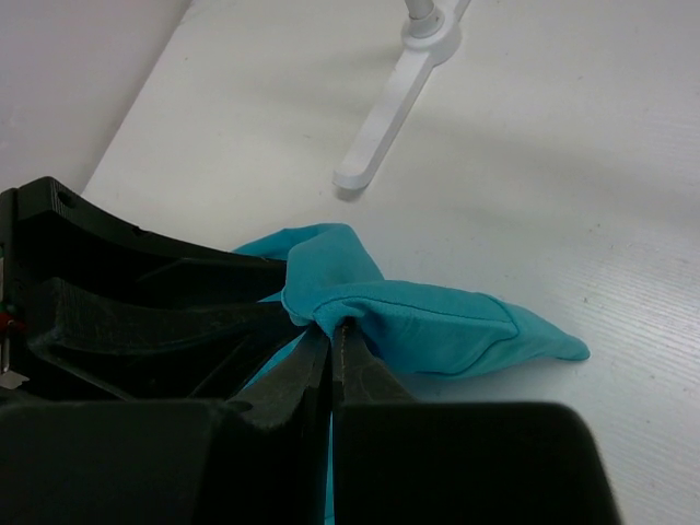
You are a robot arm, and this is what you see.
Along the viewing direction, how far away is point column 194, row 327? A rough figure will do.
Roughly 17cm.

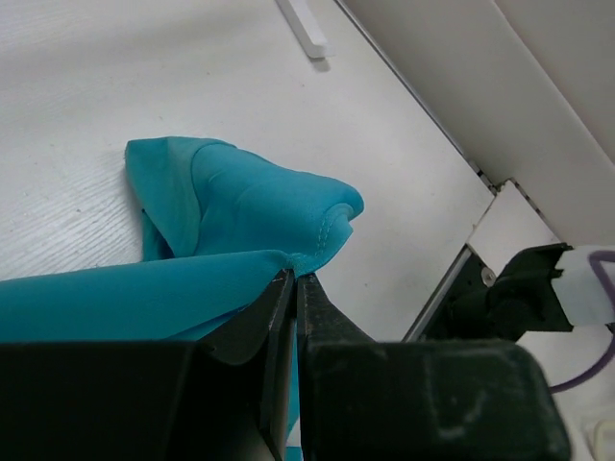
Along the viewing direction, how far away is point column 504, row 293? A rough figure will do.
Roughly 37cm.

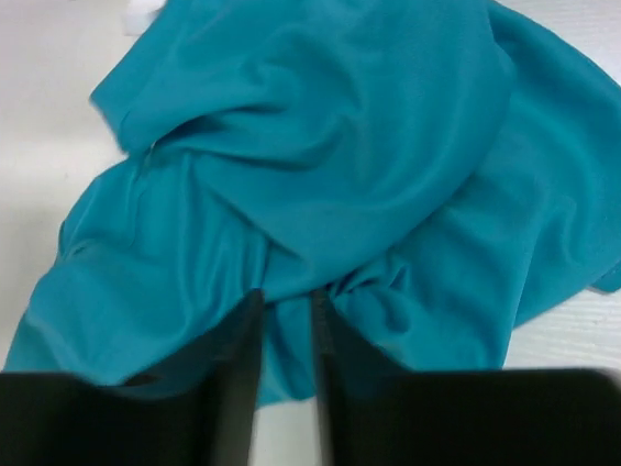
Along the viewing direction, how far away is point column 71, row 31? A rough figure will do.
Roughly 35cm.

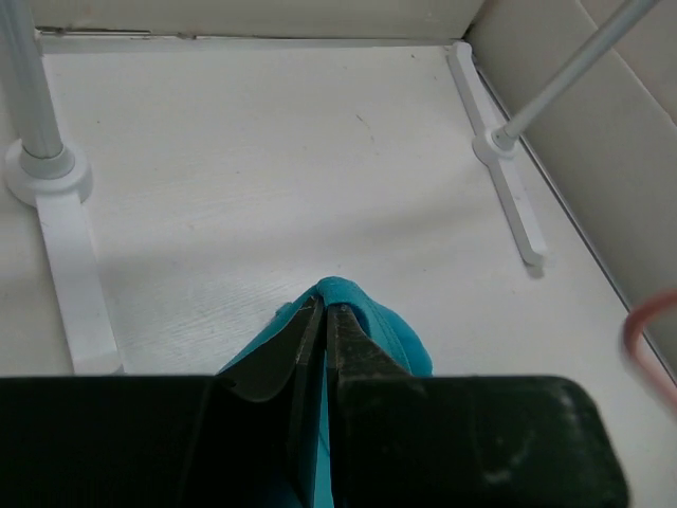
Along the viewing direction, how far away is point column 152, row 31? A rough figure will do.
Roughly 46cm.

